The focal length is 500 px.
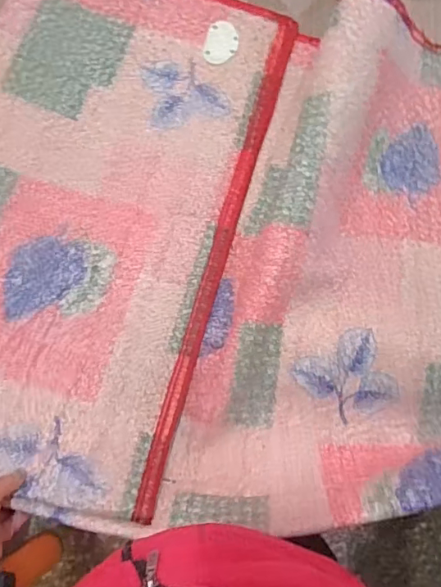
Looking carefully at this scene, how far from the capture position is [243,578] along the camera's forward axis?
32.4 cm

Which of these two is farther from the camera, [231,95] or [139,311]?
[231,95]

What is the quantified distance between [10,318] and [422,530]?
46.65 inches

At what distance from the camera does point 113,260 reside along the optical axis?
0.711 m

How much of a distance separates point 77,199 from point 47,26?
0.301 m

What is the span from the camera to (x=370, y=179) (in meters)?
0.780

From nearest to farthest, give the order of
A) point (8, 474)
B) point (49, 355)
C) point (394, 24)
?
point (8, 474) → point (49, 355) → point (394, 24)

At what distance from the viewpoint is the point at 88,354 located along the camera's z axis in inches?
26.80

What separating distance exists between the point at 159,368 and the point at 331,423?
0.255 metres

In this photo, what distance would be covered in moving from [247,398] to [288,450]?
0.095 metres

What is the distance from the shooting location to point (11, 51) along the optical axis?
77.0 centimetres

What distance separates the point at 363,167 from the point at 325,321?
0.251m

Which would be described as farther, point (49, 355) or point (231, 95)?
point (231, 95)

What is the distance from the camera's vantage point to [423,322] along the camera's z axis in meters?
0.719

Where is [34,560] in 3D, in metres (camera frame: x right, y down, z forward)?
(-0.464, 0.664, 1.274)

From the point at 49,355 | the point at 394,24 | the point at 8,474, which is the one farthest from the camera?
the point at 394,24

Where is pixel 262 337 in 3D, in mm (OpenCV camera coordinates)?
(57, 58, 682)

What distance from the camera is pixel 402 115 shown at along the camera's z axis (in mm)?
815

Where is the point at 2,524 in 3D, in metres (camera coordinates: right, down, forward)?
(-0.249, 0.263, 0.583)

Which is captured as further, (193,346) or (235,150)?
(235,150)

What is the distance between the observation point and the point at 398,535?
1.326m

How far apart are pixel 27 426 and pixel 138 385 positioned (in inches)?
5.70

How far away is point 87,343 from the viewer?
0.685 m
